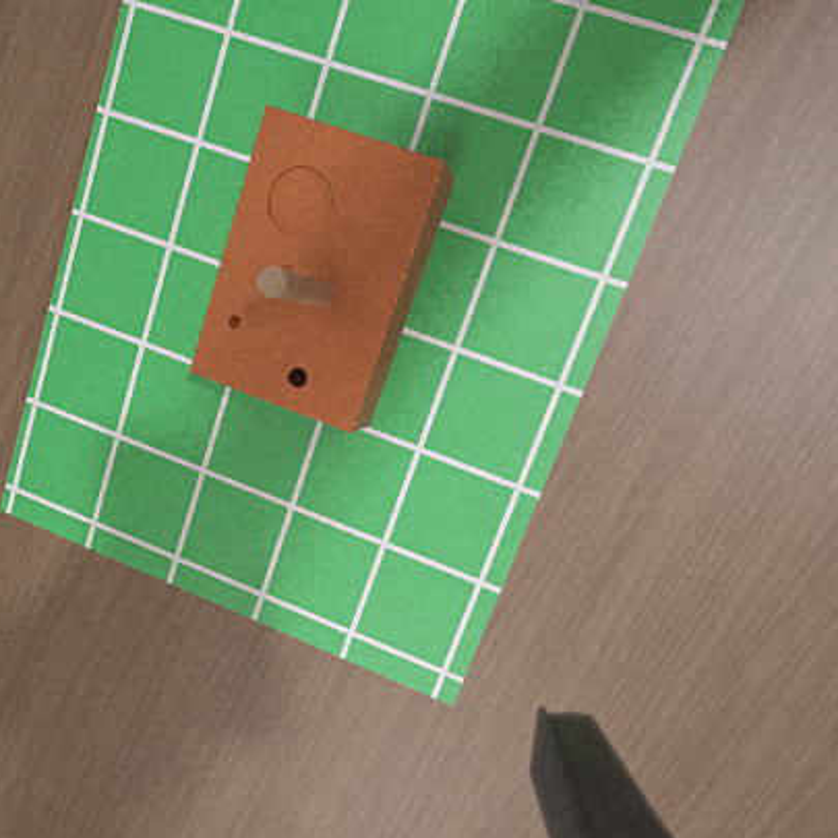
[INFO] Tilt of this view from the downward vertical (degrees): 10
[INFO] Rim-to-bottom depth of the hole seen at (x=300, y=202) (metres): 0.004
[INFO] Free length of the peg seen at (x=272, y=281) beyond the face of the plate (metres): 0.064
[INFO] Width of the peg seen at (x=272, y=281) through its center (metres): 0.011
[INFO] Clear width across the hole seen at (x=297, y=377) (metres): 0.009
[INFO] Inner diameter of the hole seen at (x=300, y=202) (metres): 0.029
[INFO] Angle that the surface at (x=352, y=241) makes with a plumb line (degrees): 90
